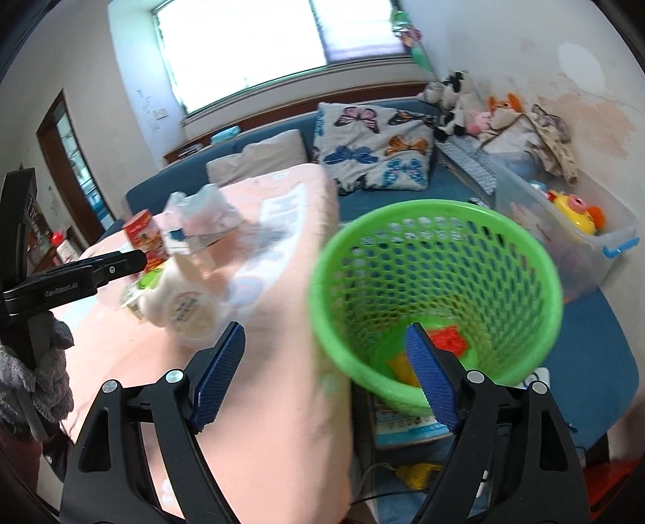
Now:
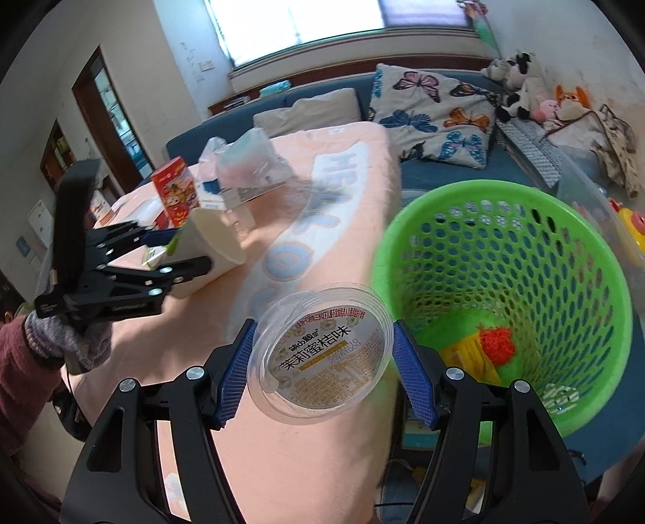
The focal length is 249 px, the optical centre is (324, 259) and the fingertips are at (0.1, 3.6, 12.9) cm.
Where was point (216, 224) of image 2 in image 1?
[183, 266]
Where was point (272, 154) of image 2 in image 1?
[225, 204]
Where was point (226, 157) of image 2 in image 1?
[188, 210]
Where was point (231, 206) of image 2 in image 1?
[194, 250]
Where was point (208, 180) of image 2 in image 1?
[174, 229]
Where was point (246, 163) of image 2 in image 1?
[204, 213]
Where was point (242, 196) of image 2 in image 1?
[203, 241]
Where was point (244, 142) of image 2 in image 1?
[201, 196]
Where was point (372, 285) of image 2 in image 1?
[310, 304]
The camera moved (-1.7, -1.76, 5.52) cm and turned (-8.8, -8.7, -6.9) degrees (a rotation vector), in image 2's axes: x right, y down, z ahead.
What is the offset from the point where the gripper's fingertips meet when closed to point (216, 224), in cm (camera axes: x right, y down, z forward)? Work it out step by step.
In image 1: (183, 266)
Lens distortion: too large to triangulate
Depth ~ 23.4 cm
Right of the camera ~ -10.9 cm
Down from the camera ~ -3.6 cm
From the fingertips = (right, down, depth) - fingertips = (-10.9, -3.6, 23.4) - (0.1, 3.6, 12.9) = (-11.0, -7.2, 10.5) cm
Between the fingers? no
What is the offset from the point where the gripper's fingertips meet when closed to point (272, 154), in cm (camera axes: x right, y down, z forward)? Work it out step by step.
In image 1: (225, 204)
Lens distortion: small
Corrected for the turn = (225, 204) rotated by (8.8, 8.7, 6.9) degrees = (272, 156)
Shift in y = 156 - 154 = 2 px, too small to triangulate
Depth ~ 24.0 cm
Right of the camera ~ -5.4 cm
Down from the camera ~ -11.0 cm
From the fingertips = (right, down, depth) - fingertips = (-5.4, -11.0, 24.0) - (0.1, 3.6, 12.9) = (-5.5, -14.6, 11.1) cm
Between the fingers? no
